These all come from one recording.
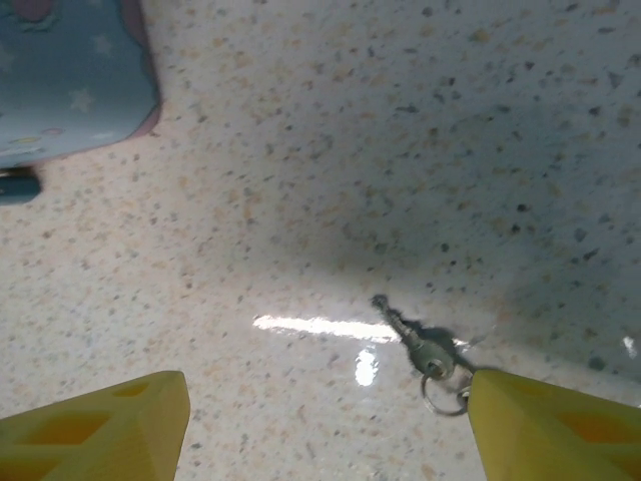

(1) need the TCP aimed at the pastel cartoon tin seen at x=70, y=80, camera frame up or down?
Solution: up
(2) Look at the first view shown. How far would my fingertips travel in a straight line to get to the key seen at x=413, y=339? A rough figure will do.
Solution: 35 mm
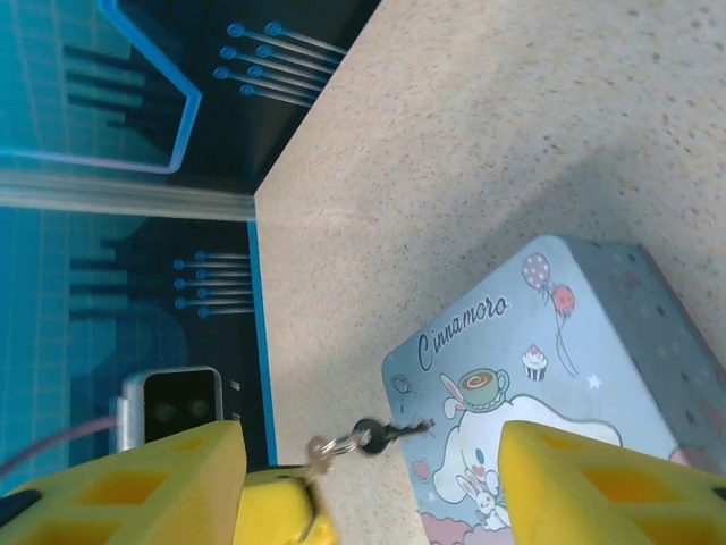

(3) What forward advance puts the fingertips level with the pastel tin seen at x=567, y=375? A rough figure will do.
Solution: 89 mm
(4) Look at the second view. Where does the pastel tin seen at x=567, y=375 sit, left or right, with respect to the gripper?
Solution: right
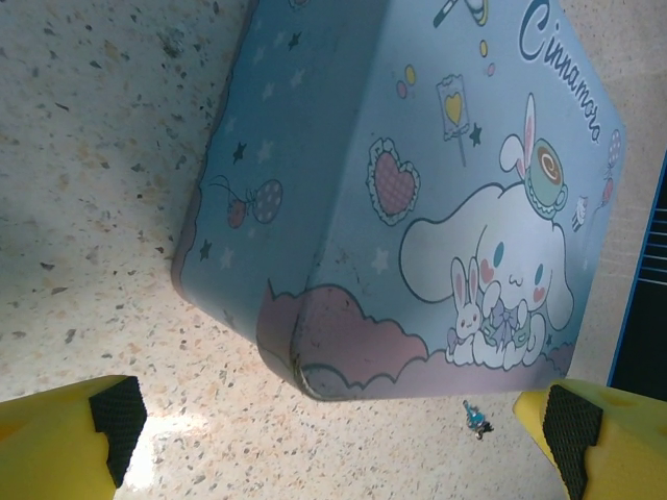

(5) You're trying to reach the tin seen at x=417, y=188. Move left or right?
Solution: right
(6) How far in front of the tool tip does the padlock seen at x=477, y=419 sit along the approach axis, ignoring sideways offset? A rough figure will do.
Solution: 148 mm
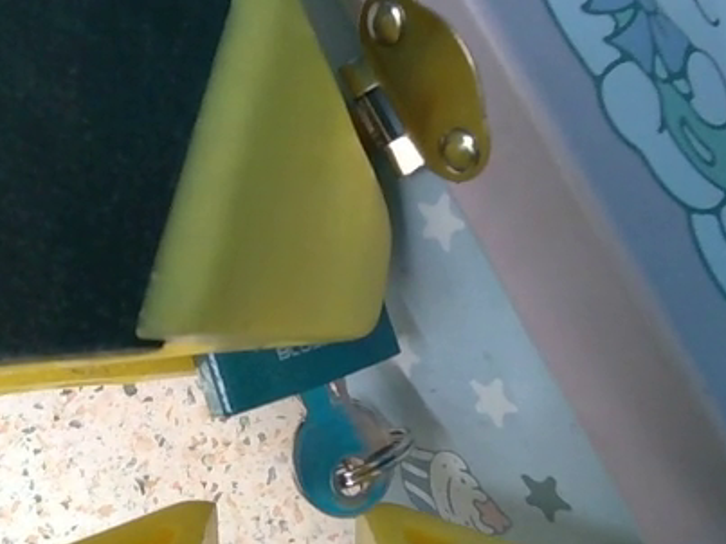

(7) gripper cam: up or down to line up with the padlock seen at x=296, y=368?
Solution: up
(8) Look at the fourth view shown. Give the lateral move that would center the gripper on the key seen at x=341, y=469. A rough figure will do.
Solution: right 7 mm
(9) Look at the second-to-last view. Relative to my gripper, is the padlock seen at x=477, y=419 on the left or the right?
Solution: right
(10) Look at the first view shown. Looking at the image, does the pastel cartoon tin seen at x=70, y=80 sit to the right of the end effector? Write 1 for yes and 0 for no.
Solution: 0
